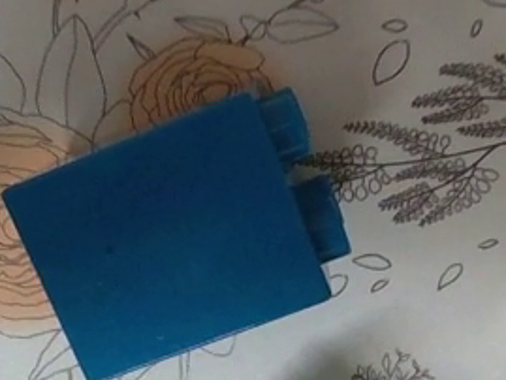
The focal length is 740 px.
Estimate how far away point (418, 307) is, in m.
0.135
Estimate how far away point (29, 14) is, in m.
0.131
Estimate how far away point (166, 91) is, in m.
0.131
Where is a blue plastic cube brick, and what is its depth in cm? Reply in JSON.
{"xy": [173, 239], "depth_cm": 10.3}
